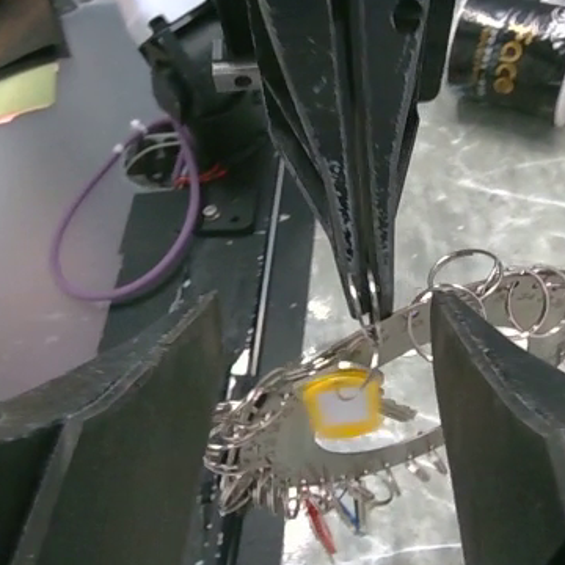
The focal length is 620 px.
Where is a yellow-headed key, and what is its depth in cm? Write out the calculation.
Location: (342, 408)
Edges: (307, 414), (382, 389)
Apparent size = √((382 − 307)² + (414 − 389)²) = 79 px
Actual size ≈ 2.5 cm
Depth = focal length × actual size ÷ apparent size = 620 × 2.5 ÷ 79 = 19.6 cm
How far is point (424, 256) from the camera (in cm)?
47.9
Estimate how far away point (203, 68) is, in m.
0.449
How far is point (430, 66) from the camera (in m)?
0.204
